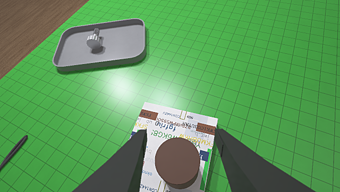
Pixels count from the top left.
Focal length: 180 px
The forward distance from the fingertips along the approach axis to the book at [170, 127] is 18.0 centimetres.
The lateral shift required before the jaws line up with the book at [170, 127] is 0.7 centimetres left.
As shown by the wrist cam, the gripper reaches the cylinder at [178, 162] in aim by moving down.
